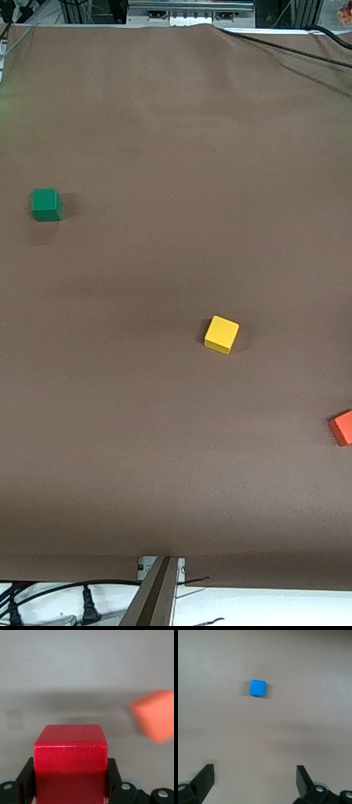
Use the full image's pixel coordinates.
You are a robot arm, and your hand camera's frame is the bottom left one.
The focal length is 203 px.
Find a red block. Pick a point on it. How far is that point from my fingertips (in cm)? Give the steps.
Where the fingertips would meet: pixel (71, 768), depth ≈ 16.4 cm
Red block: pixel (70, 765), depth ≈ 13.2 cm
Forward = object depth − fingertip depth = 13.2 − 16.4 = -3.2 cm
Right of the fingertips ≈ 0.1 cm
Down from the fingertips ≈ -1.4 cm
Total distance = √(forward² + right² + down²) = √((-3.2)² + 0.1² + (-1.4)²) = 3.5 cm
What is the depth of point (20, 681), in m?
0.268
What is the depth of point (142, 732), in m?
0.283
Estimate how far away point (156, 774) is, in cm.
29.0
